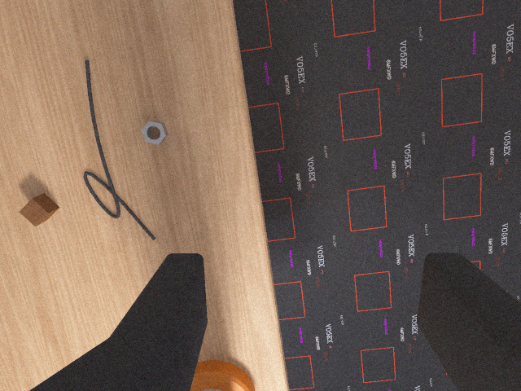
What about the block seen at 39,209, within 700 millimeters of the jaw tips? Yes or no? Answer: Yes.
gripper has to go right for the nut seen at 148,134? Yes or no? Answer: No.
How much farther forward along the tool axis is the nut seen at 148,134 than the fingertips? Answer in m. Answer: About 0.258 meters along the axis.
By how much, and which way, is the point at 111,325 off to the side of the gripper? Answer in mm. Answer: It comes to 176 millimeters left.
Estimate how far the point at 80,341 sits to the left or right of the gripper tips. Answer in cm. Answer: 21.1 centimeters left, more or less.
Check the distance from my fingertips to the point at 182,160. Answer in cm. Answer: It's 27.9 centimeters.
